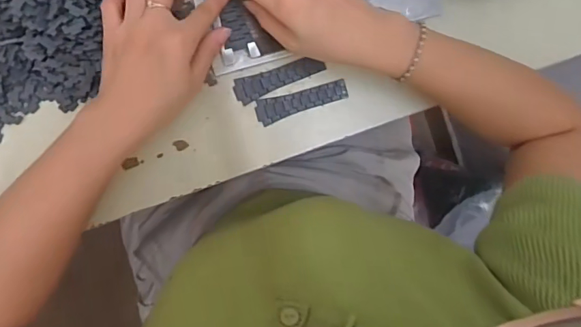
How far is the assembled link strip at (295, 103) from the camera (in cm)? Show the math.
Opposite edges: (255, 114), (347, 89)
Actual size ~ 8.8 cm
Size in the image = sqrt((347 - 255)**2 + (114 - 89)**2) = 95 px
Focal length ~ 470 px
Distance = focal length * actual size / size in the image = 470 * 8.8 / 95 = 43.5 cm
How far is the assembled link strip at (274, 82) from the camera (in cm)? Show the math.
Opposite edges: (237, 100), (322, 62)
Actual size ~ 8.6 cm
Size in the image = sqrt((322 - 237)**2 + (100 - 62)**2) = 93 px
Distance = focal length * actual size / size in the image = 470 * 8.6 / 93 = 43.5 cm
